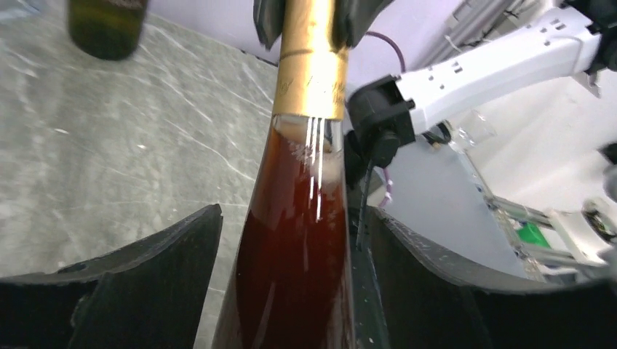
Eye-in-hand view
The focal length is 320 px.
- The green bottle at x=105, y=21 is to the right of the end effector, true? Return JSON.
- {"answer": false}
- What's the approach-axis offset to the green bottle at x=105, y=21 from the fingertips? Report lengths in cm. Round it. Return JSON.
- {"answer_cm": 25}
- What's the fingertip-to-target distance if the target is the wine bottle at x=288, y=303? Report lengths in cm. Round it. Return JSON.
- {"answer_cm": 5}
